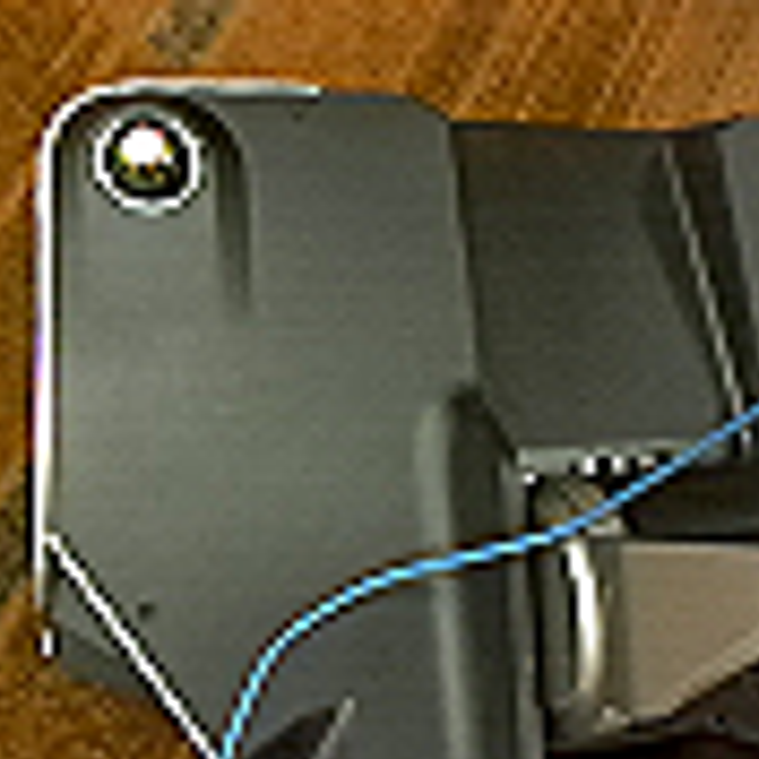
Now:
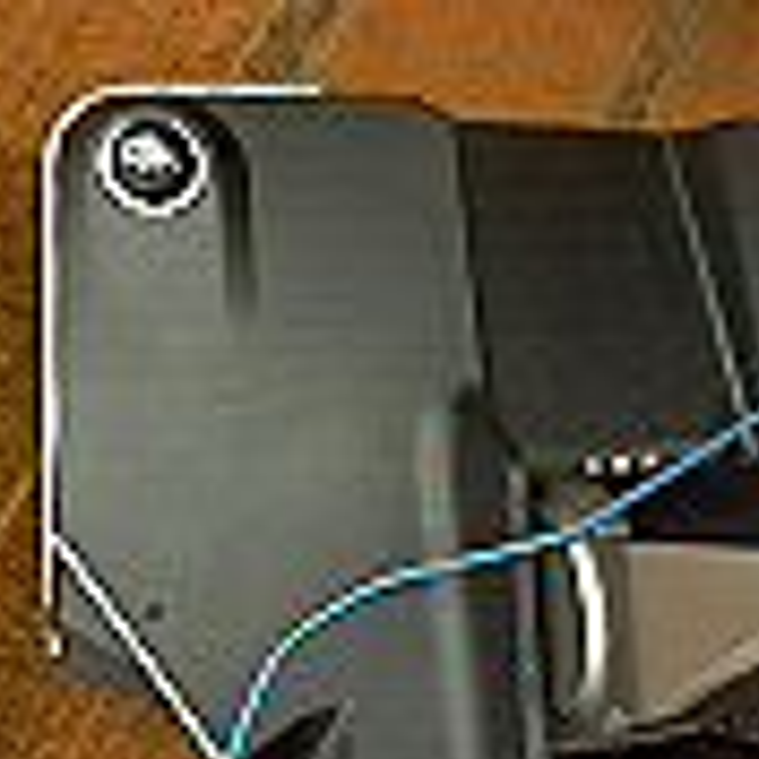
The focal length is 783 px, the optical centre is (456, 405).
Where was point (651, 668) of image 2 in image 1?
[643, 667]
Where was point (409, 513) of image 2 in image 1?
[404, 511]
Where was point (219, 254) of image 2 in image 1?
[214, 253]
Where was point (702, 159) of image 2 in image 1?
[701, 161]
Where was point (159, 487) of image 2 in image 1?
[154, 486]
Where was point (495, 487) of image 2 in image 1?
[491, 486]
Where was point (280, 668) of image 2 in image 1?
[272, 668]
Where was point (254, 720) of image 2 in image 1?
[247, 718]
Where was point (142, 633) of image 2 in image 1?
[134, 632]
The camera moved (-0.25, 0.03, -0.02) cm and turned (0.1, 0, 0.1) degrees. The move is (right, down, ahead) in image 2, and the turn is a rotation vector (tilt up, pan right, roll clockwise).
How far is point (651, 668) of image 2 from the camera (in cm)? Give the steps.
Same point in image 1: (643, 667)
Lens distortion: small
With the camera's turn undone = (643, 667) rotated by (-0.1, 0, -0.1) degrees = (644, 668)
Parallax in x = 644 - 651 = -7 px, too small to triangulate
Depth by eye ~ 33.4 cm
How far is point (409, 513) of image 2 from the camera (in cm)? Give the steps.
Same point in image 1: (404, 511)
Lens distortion: small
With the camera's turn undone = (404, 511) rotated by (-0.1, 0, -0.1) degrees = (404, 512)
Parallax in x = 404 - 409 = -5 px, too small to triangulate
Depth by eye ~ 41.0 cm
